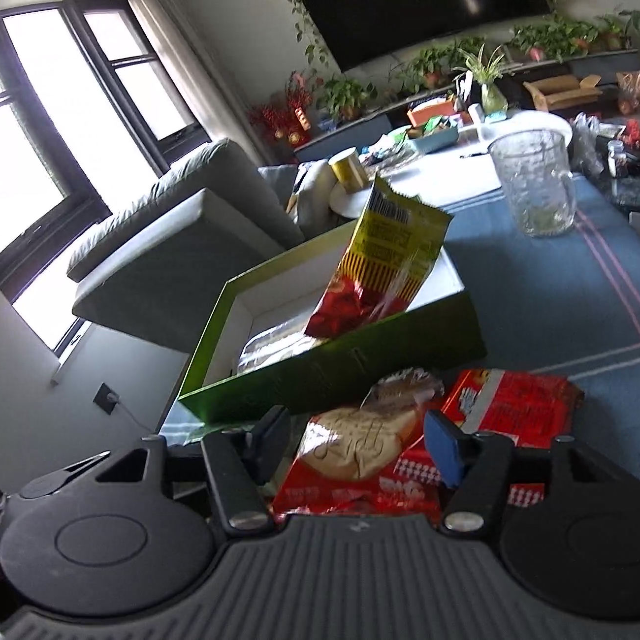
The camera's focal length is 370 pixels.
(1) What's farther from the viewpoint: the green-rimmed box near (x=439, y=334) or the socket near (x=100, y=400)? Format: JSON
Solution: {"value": "socket"}
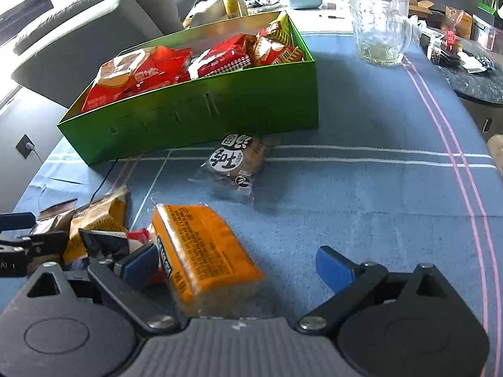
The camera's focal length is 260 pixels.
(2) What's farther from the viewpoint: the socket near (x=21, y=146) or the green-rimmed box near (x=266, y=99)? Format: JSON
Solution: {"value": "socket"}
